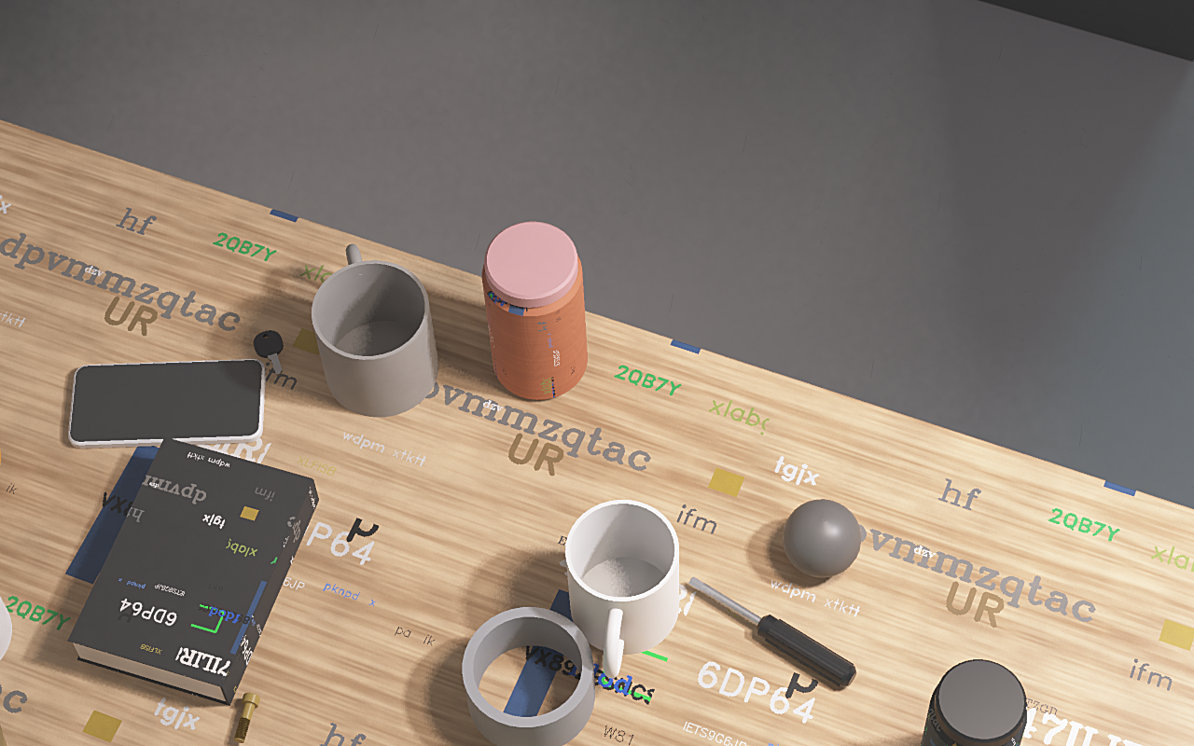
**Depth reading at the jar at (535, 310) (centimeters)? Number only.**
178

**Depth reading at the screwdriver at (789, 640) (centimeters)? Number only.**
176

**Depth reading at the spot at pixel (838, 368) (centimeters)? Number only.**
283

